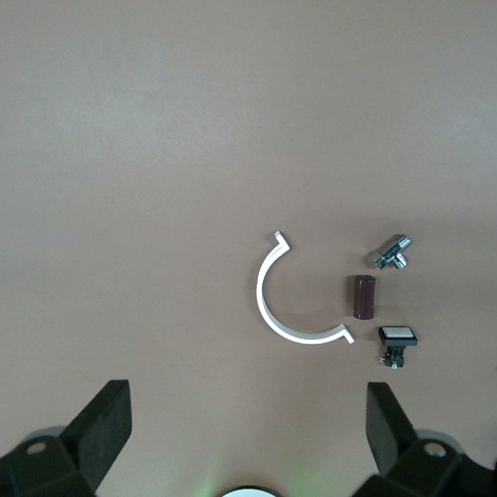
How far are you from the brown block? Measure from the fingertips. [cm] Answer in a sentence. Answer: Distance from the claw tips to the brown block is estimated at 44.2 centimeters.
